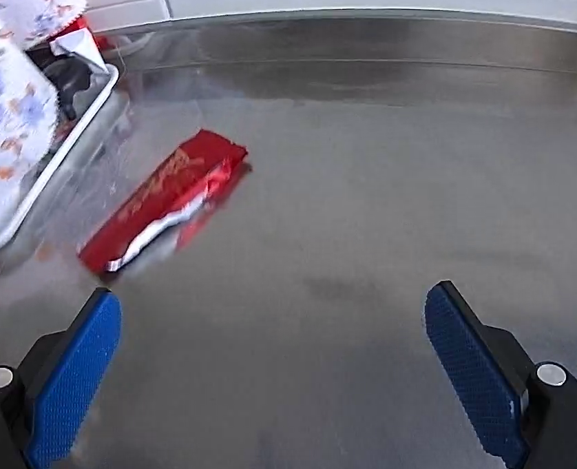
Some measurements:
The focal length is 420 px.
Tell me how much more distant point 212,186 is than point 315,417. Tell me briefly. Just about 93 millimetres.
camera to point 463,454 distance pls
Tell me briefly. Estimated at 181 millimetres.
How far does the camera sit from point 536,342? Tell me briefly. About 207 millimetres.
If I'm looking through this camera, how far away is point 51,216? Answer in a sentence. I'd say 314 millimetres.
Tell me how far into the scene point 253,140 sits, measured from the camera. Tell me briefly. Around 333 millimetres.
Camera-to-point 281,63 range? Answer in a sentence. It's 393 millimetres away.
If you measured straight from point 536,342 to point 315,417 with a ruler, what would you get? Answer in a sentence. It comes to 130 millimetres.
